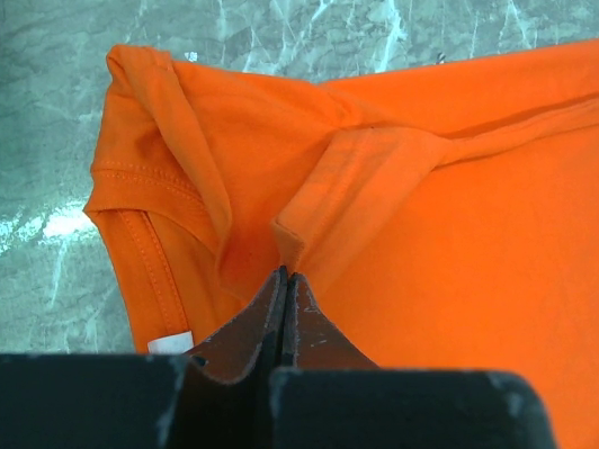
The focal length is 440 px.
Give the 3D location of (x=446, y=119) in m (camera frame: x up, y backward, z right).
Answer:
(0.076, -0.317, 0.106)

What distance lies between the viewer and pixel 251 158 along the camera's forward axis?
0.865ft

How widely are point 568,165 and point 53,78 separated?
0.372 m

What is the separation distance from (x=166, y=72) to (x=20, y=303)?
14.2 cm

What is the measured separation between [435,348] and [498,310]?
0.062 m

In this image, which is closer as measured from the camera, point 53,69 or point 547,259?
point 53,69

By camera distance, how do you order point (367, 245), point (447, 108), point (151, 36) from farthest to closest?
point (447, 108), point (367, 245), point (151, 36)

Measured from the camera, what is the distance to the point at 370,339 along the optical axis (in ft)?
0.946

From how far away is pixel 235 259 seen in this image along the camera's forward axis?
254mm

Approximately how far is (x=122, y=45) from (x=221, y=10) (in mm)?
66

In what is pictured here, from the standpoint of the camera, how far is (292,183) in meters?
0.272

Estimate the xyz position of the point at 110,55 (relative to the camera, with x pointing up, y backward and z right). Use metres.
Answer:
(0.091, -0.239, -0.102)

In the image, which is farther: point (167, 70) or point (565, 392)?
point (565, 392)

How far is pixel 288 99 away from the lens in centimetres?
27.2

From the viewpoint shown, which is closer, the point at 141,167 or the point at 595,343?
the point at 141,167

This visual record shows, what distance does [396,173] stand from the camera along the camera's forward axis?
0.282 m

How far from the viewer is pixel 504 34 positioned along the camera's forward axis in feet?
1.123

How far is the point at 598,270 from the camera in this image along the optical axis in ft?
1.187

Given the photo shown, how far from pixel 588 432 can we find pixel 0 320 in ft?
1.394

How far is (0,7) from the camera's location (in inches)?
9.04

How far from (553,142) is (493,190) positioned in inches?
2.93

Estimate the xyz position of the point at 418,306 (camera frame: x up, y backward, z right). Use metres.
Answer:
(-0.057, -0.301, 0.082)

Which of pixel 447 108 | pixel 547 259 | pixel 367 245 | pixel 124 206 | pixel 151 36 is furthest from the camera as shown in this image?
pixel 547 259
